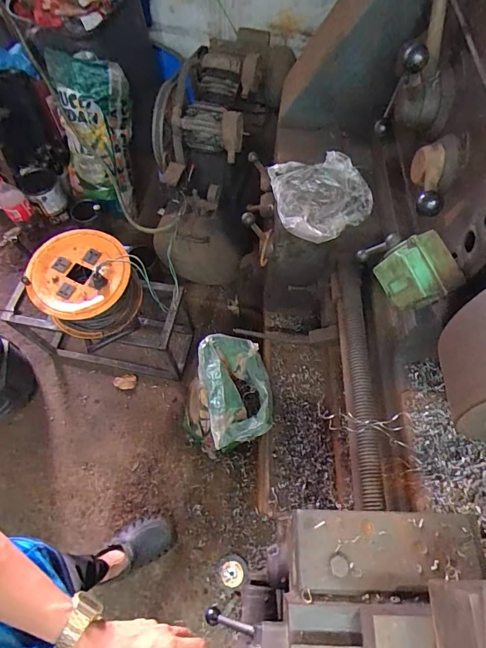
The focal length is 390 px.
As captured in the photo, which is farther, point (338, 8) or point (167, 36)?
point (167, 36)

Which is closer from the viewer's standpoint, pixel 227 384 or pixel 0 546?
pixel 0 546

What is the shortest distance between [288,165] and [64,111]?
0.958 metres

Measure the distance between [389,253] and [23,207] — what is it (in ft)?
4.819

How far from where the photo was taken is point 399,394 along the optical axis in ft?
2.418

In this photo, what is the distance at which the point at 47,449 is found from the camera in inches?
53.80

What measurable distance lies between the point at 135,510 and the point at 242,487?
35.7 centimetres

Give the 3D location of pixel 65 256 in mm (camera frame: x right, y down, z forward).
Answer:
(-502, -192, 1112)

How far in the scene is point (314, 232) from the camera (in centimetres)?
79.0

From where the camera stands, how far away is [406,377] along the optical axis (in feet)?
2.494

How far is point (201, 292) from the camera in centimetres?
156.9

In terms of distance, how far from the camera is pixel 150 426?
1402 millimetres

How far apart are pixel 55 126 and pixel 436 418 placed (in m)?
1.612

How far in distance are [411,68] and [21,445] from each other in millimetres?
1515

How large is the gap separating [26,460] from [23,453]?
0.030 metres

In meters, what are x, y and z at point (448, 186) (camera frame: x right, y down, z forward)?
(0.328, -0.219, 0.625)

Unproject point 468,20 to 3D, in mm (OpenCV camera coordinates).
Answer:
(355, -478, 619)

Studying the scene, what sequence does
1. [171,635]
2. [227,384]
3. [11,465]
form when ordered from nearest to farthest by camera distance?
[171,635]
[227,384]
[11,465]

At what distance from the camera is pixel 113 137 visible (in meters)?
1.486

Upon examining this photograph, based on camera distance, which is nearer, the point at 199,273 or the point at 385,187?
the point at 385,187

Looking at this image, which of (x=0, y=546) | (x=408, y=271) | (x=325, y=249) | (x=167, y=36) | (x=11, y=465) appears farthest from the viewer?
(x=167, y=36)

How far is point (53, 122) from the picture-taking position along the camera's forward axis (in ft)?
4.876

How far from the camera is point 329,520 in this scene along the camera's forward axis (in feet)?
1.702
